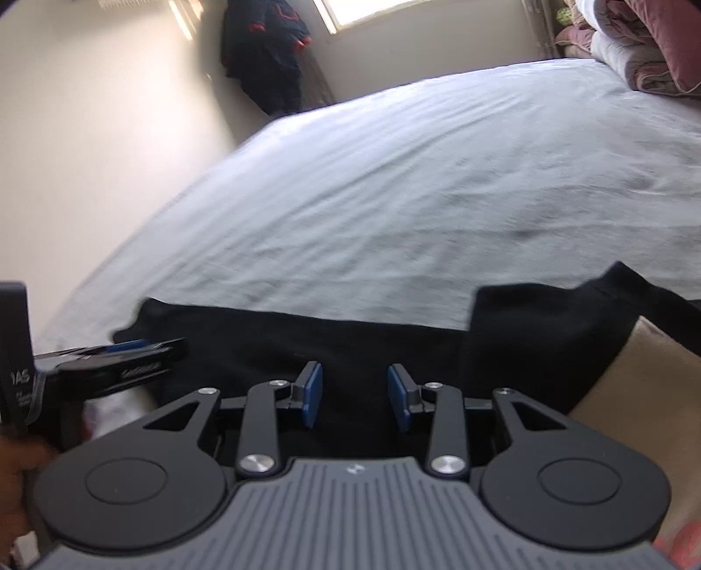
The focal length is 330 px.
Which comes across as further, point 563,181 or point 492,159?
point 492,159

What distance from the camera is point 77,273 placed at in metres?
1.20

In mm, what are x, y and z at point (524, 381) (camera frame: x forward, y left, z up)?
(111, -66, -35)

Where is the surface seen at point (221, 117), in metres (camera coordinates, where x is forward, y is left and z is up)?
(1.914, 0.923, 1.212)

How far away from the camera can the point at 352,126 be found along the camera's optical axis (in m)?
0.76

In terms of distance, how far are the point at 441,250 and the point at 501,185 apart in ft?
0.36

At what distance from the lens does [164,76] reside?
149.8 centimetres

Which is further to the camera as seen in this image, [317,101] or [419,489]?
[317,101]

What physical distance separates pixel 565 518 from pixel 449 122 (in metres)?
0.58

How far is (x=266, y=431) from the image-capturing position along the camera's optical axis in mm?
69

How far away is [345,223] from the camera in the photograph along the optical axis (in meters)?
0.34

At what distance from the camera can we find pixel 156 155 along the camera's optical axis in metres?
1.55

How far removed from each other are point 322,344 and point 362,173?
0.31 m

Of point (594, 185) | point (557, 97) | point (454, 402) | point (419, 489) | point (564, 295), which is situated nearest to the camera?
point (419, 489)

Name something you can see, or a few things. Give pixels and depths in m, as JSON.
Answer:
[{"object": "sleeve", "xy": [547, 324], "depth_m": 0.116}]

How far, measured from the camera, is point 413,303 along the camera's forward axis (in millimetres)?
213

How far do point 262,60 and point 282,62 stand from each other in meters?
0.14

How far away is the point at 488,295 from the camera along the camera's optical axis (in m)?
0.15
